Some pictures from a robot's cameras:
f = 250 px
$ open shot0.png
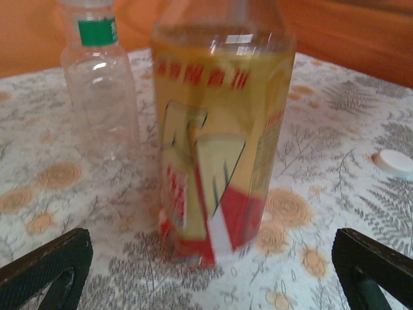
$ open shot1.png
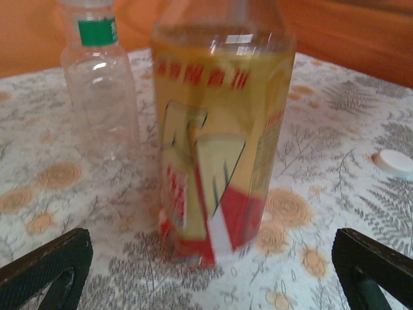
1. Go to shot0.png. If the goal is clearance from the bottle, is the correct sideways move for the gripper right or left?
right
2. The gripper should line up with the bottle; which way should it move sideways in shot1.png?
left
